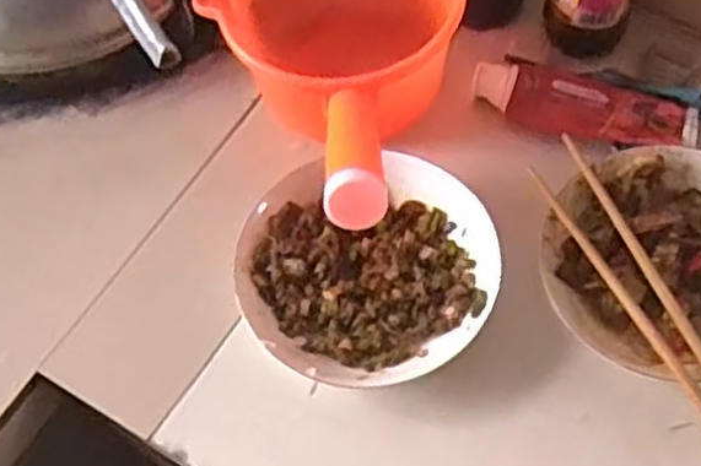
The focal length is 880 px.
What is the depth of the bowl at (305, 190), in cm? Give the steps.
Endpoints: (233, 270), (501, 270)
Actual size ≈ 18.2 cm
Apparent size = 501 − 233 = 268 px
Distance from the camera = focal length × actual size / apparent size = 880 × 18.2 / 268 = 59.8 cm
